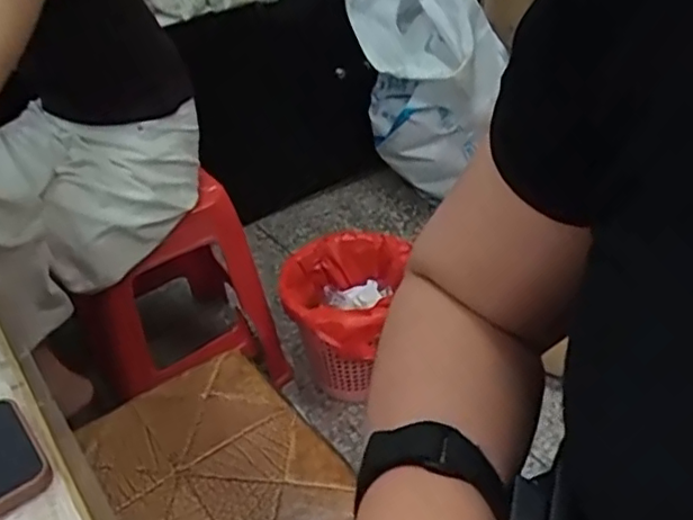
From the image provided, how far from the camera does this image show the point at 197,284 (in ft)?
5.035

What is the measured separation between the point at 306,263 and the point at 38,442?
0.955 meters

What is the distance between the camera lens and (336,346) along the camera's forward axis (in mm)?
1219

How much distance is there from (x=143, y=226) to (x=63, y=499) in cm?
74.5

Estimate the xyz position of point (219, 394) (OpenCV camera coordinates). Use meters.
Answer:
(-0.168, 0.179, 0.913)

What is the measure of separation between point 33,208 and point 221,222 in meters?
0.331

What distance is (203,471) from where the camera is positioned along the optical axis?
0.818m

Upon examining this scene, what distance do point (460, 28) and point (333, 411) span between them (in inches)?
36.35

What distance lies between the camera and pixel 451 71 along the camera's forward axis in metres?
1.574

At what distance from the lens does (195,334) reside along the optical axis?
1623 mm

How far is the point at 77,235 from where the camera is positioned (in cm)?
107.6

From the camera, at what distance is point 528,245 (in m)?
0.344

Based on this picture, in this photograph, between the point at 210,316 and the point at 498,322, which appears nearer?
the point at 498,322

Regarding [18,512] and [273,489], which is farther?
[273,489]

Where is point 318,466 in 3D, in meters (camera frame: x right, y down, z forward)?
(-0.033, 0.245, 0.820)

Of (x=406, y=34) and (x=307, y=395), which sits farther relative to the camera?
(x=406, y=34)

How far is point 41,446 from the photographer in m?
0.397

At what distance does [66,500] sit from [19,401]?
8.8 centimetres

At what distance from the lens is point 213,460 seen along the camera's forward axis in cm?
82.9

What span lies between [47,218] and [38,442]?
0.694 metres

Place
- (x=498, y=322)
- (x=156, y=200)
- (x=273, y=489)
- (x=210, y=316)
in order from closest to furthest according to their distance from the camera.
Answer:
(x=498, y=322)
(x=273, y=489)
(x=156, y=200)
(x=210, y=316)

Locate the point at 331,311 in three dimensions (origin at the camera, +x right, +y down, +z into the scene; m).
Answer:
(-0.027, 0.092, 1.244)

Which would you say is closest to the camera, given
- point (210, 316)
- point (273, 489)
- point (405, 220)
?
point (273, 489)
